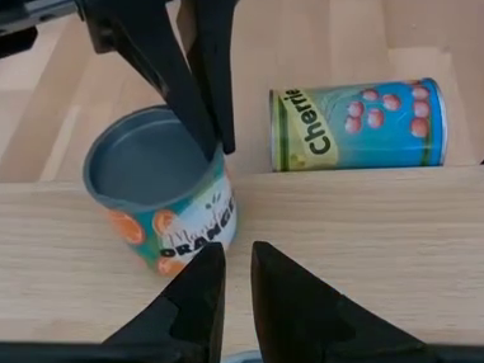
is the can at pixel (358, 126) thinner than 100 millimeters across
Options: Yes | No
Yes
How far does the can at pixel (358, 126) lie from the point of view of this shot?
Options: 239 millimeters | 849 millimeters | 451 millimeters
239 millimeters
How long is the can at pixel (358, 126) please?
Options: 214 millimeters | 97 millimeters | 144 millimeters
97 millimeters
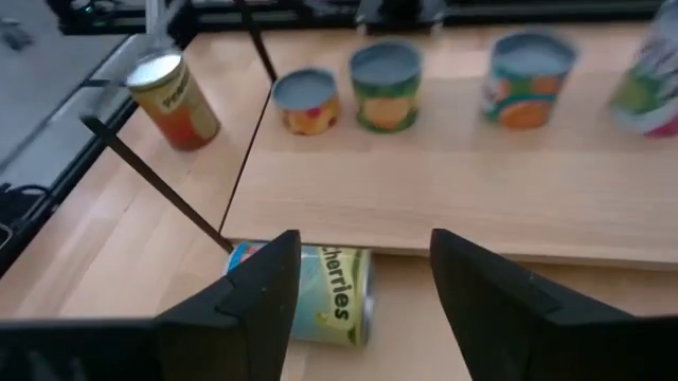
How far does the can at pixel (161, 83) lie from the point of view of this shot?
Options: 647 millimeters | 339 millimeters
339 millimeters
